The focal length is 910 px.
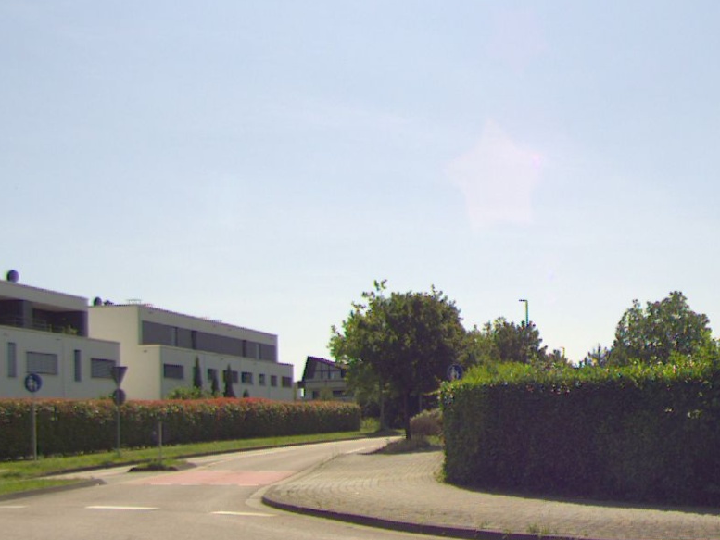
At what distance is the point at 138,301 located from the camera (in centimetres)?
6824

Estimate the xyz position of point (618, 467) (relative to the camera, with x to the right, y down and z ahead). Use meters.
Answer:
(4.07, 3.00, 13.93)

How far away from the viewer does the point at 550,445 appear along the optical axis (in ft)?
49.4

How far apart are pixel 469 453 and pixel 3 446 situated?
27125 mm

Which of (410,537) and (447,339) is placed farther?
(447,339)

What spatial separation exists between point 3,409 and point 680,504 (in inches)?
1273

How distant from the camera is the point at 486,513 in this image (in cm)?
1230

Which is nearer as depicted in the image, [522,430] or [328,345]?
[522,430]

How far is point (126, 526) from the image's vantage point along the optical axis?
42.7 ft

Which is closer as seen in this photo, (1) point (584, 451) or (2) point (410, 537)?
(2) point (410, 537)

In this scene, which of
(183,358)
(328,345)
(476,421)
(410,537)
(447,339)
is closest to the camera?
(410,537)

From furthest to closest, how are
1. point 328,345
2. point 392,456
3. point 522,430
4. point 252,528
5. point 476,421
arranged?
1. point 328,345
2. point 392,456
3. point 476,421
4. point 522,430
5. point 252,528

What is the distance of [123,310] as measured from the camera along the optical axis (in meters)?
67.6

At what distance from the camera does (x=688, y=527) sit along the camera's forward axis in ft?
33.4

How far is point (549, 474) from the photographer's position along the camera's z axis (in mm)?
15368

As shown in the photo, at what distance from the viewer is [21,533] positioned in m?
12.5

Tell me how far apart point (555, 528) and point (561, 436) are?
4262 millimetres

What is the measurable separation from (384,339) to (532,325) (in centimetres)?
4591

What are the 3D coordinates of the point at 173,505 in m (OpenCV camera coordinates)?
(-3.14, 3.93, 16.46)

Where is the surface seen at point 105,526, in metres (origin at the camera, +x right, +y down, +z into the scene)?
(-3.32, 3.32, 12.89)

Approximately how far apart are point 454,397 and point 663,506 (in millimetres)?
6182

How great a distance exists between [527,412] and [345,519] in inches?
156

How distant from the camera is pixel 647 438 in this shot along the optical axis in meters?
13.6
